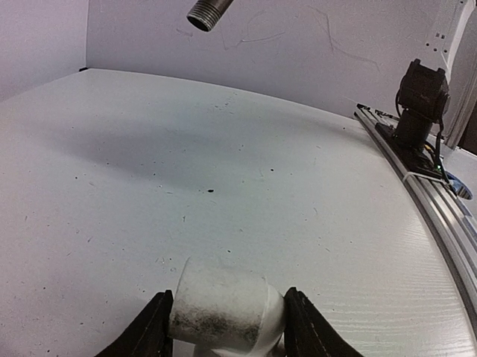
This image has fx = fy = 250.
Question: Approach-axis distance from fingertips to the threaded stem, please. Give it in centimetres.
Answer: About 10.6 centimetres, forward only.

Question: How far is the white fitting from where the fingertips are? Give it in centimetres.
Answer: Around 1.7 centimetres, I'd say.

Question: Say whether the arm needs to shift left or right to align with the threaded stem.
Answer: My answer: left.

